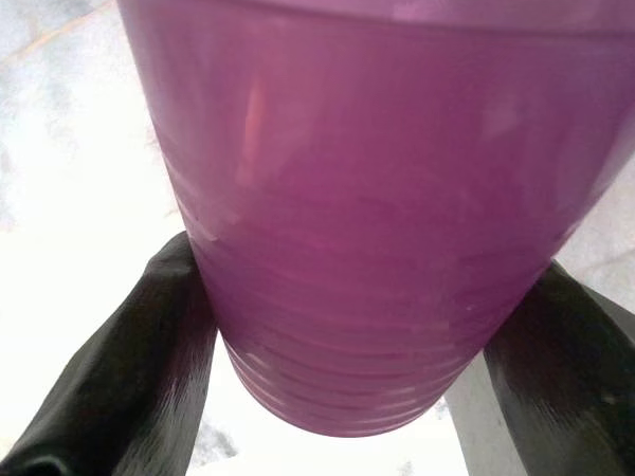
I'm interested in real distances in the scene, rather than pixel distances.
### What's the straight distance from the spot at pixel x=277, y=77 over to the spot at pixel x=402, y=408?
68 millimetres

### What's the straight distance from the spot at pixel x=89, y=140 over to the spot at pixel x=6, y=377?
380 millimetres

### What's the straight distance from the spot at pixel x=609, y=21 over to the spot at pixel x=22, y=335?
771 millimetres

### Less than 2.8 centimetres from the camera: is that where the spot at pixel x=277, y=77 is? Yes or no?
no

